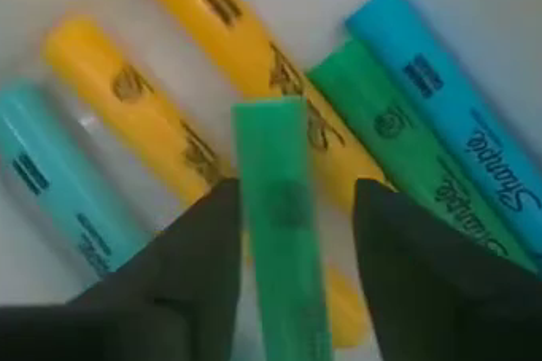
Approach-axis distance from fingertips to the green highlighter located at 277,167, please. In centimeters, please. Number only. 1.6
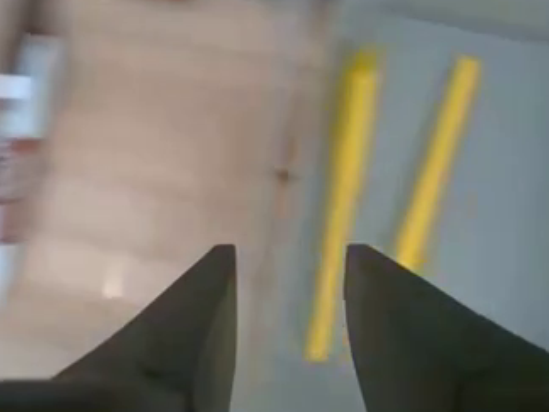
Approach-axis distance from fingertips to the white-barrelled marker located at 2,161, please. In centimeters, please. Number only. 13.4
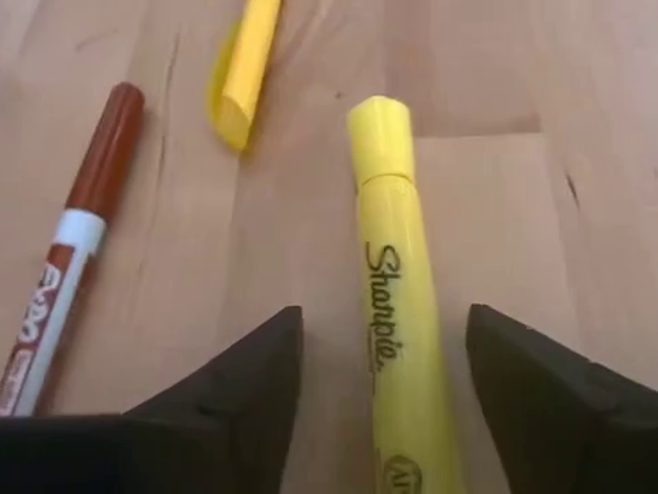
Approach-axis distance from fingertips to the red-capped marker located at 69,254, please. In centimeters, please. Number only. 1.5
